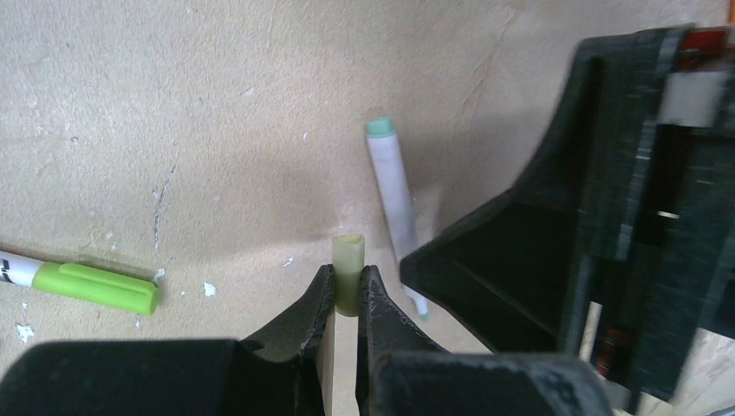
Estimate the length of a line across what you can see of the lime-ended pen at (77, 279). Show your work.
Real span ≈ 1.3 cm
Edges: (74, 297), (81, 265)
Span in the image = sqrt((81 - 74)^2 + (297 - 265)^2) = 33 px
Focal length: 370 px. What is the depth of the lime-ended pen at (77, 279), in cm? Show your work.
Depth = focal length * real span / span in the image = 370 * 1.3 / 33 = 14.6 cm
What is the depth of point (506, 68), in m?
0.175
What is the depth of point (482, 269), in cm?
13.5
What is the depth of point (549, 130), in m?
0.096
